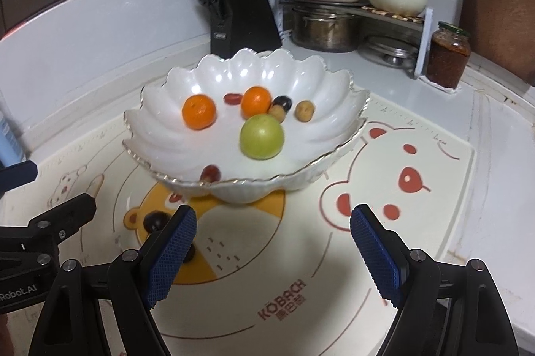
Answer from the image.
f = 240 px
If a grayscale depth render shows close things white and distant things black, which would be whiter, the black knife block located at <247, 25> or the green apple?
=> The green apple.
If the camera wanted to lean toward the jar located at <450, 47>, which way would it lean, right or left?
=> Right.
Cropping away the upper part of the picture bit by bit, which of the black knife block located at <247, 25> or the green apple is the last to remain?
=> The green apple.
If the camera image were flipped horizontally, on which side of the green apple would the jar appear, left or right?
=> Left.
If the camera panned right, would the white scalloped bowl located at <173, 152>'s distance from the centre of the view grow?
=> Yes.
